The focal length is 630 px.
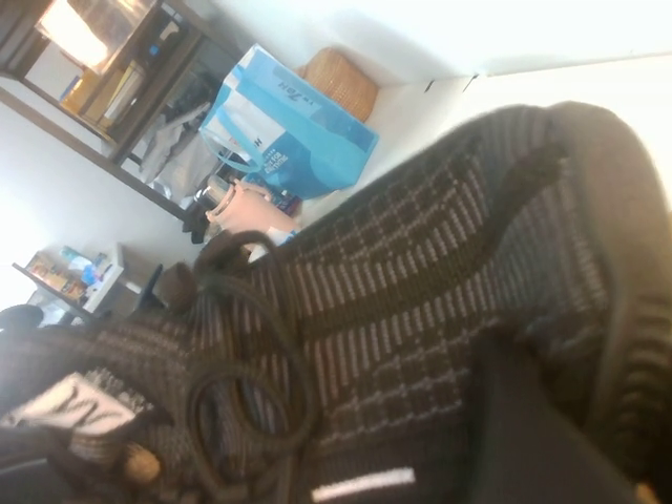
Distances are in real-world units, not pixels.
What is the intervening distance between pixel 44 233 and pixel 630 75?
92.59 inches

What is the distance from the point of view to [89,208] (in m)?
2.565

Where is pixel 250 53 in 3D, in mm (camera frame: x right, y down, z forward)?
(-128, -345, 1061)

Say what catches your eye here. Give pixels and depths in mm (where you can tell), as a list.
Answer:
- blue bag [285,126]: 1075 mm
- held shoe [420,273]

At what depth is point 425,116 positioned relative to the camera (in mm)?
1113

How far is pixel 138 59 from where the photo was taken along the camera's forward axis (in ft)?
5.313

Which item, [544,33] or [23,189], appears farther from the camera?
[23,189]

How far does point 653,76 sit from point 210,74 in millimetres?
1146

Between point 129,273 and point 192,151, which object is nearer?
point 192,151

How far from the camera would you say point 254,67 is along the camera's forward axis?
104.8cm

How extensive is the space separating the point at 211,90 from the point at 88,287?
1.338m

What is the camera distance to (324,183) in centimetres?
117.7

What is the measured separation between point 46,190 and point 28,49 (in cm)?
77.5

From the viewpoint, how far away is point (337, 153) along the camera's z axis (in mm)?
1133

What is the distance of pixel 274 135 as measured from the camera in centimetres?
109.9

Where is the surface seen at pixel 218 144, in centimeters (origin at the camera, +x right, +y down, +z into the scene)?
(-20.5, -21.8, 119.9)

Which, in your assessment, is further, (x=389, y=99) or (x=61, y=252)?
(x=61, y=252)

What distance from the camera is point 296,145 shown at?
110.2 cm
